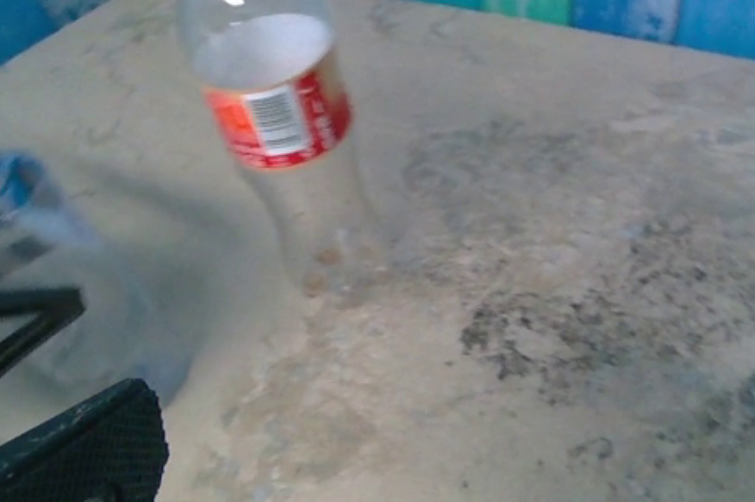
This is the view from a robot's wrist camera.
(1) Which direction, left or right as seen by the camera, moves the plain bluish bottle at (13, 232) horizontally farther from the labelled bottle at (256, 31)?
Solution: left
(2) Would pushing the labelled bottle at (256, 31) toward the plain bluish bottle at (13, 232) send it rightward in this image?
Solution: no
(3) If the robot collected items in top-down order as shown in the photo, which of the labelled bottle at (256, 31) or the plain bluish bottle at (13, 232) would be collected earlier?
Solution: the labelled bottle
